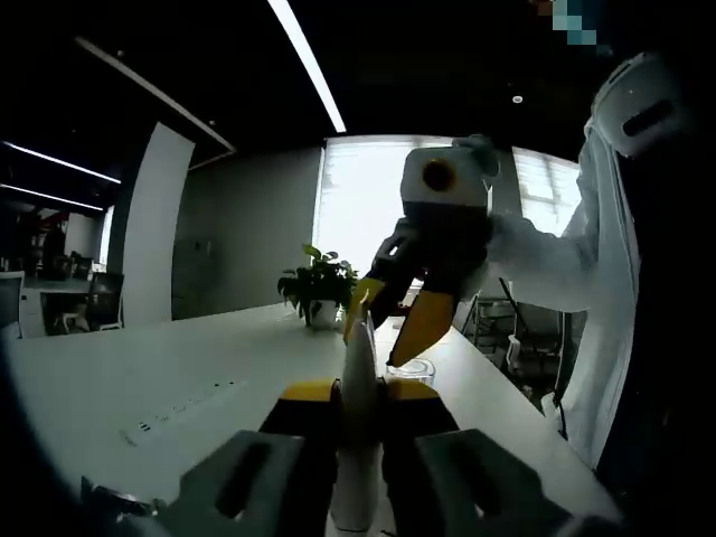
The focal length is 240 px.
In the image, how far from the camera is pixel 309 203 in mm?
2625

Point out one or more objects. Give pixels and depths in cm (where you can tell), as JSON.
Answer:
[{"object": "potted plant", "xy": [319, 285], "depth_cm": 96.2}, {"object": "white tube", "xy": [358, 448]}, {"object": "white table", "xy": [134, 369]}]

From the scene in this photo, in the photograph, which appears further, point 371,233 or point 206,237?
point 206,237

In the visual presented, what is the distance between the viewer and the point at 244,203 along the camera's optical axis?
274.5 cm

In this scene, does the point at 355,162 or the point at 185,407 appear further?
the point at 355,162

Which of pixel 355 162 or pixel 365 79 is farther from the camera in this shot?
pixel 355 162

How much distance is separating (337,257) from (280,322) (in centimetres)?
41.3

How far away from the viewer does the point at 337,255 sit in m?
1.131

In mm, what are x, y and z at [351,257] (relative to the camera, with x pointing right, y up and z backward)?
(-108, 114, -2588)

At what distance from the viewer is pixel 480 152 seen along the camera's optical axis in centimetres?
16.1

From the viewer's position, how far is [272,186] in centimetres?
271.5

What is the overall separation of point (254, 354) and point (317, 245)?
6.962ft

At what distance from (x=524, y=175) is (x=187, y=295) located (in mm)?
4870

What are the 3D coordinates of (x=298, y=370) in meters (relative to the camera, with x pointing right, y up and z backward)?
(-0.152, -0.245, -0.511)

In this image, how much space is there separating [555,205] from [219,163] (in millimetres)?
4826

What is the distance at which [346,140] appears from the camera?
268.5cm

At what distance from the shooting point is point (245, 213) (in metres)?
2.724

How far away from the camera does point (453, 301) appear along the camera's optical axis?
0.473ft
